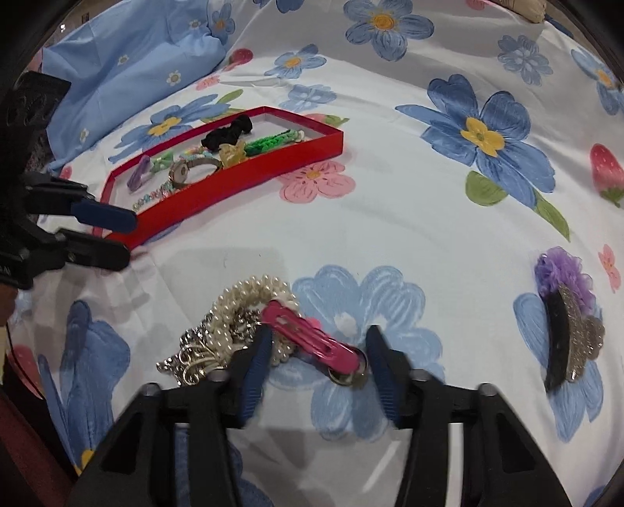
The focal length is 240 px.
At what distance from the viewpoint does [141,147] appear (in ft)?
1.04

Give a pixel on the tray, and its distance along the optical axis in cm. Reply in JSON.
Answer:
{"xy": [234, 183], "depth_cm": 20.6}

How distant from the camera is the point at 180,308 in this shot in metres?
0.14

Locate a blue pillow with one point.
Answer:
(128, 59)

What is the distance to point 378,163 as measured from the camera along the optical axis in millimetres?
236

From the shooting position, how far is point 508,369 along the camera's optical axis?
114 millimetres

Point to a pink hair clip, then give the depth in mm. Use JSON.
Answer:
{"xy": [310, 339], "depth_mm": 122}

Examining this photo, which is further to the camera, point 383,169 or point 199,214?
point 383,169

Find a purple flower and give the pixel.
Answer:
[563,273]

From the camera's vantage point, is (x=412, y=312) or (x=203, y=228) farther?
(x=203, y=228)

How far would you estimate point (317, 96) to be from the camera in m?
0.36

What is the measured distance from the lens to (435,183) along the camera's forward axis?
0.708ft

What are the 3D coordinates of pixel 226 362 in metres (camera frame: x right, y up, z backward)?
(-0.051, -0.053, -0.120)

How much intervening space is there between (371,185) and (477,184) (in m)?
0.13

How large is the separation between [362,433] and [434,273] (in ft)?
0.39

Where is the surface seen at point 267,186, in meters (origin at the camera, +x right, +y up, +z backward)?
(-0.048, 0.079, -0.221)

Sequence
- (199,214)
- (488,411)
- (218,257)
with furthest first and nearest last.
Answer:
(199,214) > (218,257) > (488,411)

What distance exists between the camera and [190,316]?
141mm

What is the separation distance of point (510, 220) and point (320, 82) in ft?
1.37

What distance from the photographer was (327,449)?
99 mm

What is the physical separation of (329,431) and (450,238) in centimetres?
16.9
